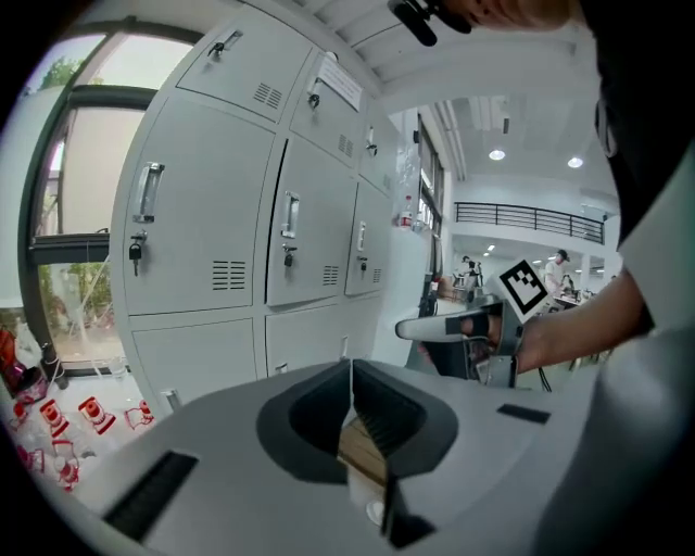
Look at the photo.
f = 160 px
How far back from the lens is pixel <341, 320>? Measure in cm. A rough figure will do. Looks like 60 centimeters.
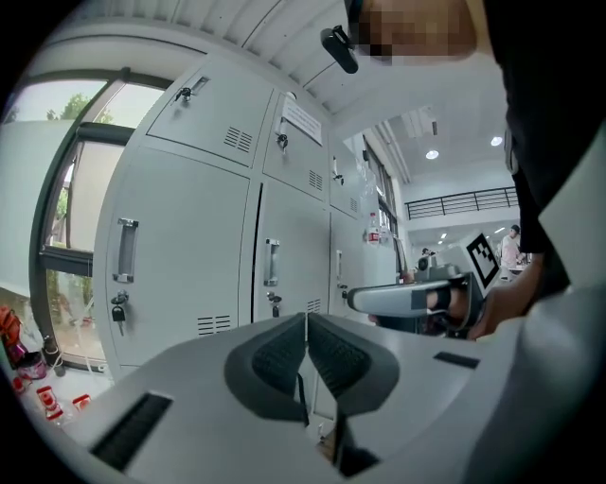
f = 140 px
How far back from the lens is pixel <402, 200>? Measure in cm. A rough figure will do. Looks like 498 centimeters.
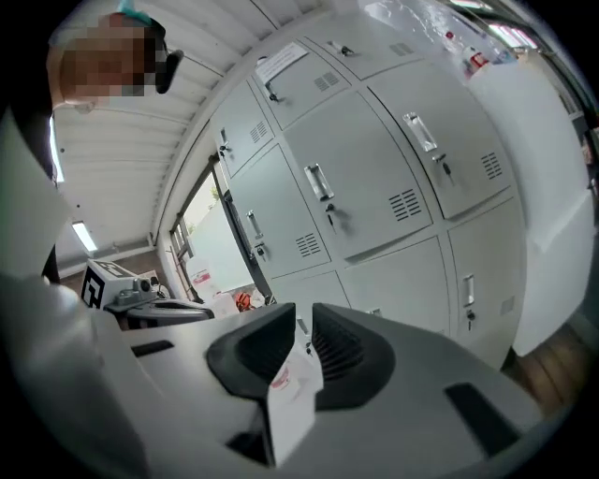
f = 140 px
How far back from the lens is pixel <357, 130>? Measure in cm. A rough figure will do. Looks like 31 centimeters.
